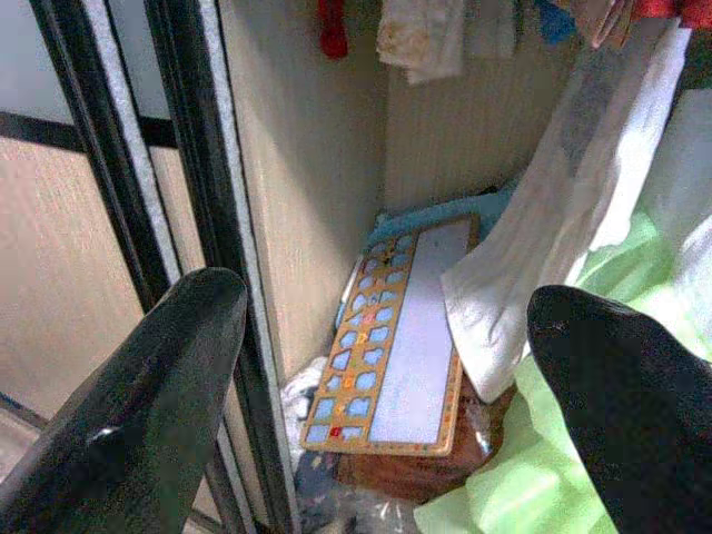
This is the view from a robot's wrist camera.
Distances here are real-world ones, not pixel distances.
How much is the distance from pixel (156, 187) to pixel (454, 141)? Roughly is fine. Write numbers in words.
Fifty-three centimetres.
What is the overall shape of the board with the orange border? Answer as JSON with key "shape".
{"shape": "rectangle"}
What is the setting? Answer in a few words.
Inside a wardrobe or closet.
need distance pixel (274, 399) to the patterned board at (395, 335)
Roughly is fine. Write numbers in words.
Twenty-two centimetres.
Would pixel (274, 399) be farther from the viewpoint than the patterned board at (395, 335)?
No.
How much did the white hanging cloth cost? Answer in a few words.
Can't tell from the photo.
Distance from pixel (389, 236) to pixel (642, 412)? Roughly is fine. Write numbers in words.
Seventy-three centimetres.
